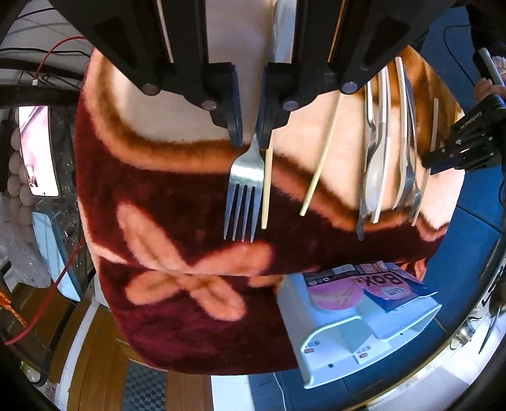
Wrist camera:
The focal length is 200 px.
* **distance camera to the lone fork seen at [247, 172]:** 13.8 centimeters
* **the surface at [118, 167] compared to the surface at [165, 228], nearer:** The surface at [118, 167]
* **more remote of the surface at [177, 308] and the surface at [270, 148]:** The surface at [177, 308]
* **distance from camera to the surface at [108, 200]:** 12.8 centimeters
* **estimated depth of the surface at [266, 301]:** 20.6 centimeters
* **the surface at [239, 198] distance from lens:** 14.2 centimeters
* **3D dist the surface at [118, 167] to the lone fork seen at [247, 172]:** 10.0 centimeters
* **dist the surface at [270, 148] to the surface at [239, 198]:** 4.3 centimeters
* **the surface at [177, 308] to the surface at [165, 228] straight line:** 11.2 centimeters
